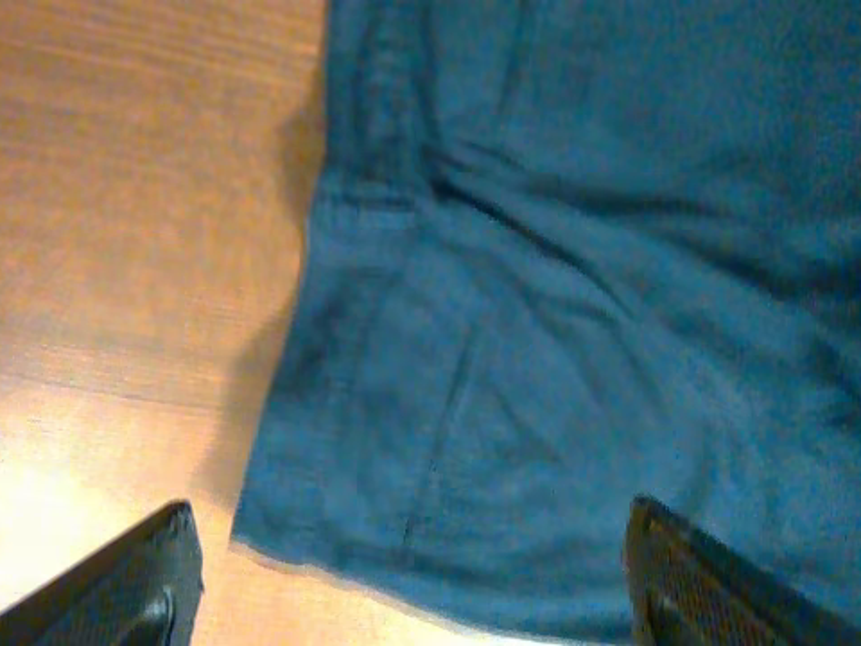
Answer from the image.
**What forward distance along the gripper's axis separates the fingertips from the navy cloth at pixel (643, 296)?**
~226 mm

